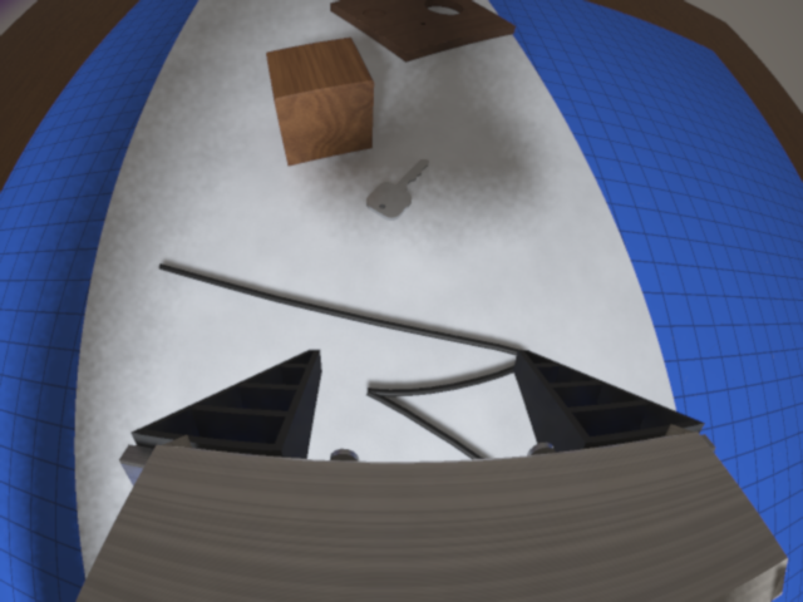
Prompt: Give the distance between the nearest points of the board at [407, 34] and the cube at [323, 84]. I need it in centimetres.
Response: 7

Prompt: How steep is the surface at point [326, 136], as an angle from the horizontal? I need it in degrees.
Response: 90

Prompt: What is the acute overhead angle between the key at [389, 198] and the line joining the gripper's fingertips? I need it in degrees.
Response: 55

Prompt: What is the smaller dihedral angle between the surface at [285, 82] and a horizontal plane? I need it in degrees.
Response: 0

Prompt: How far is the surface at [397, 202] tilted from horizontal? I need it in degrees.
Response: 0

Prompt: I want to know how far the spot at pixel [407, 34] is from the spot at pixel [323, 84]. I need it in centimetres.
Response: 17

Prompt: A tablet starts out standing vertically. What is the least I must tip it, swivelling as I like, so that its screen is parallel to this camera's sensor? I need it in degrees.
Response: 66

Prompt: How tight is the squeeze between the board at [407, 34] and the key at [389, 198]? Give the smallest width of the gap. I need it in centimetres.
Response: 13

